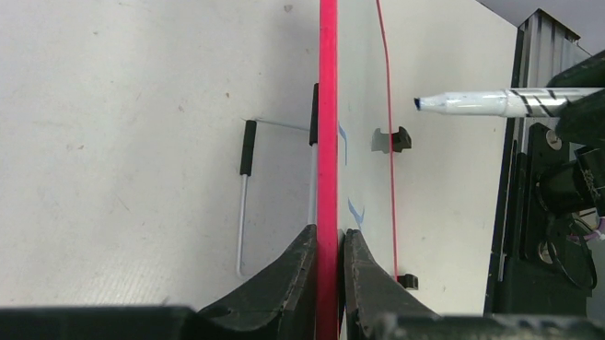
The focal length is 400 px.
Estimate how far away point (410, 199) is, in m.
0.440
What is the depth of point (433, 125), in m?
0.480
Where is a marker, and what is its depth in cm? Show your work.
Position in the image: (493, 103)
Edge pixels: (414, 102), (568, 102)
Size in the image = 568 - 414 = 154 px
Physical size ~ 5.2 cm
Depth = focal length * physical size / size in the image = 400 * 5.2 / 154 = 13.5 cm
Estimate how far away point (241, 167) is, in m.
0.370
